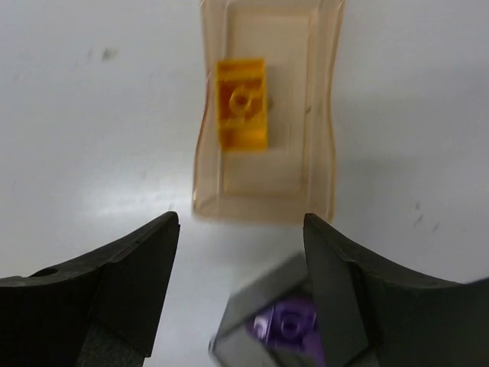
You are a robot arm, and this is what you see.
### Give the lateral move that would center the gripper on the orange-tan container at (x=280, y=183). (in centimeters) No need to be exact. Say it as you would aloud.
three centimetres right

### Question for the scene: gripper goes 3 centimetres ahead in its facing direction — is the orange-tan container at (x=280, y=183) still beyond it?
yes

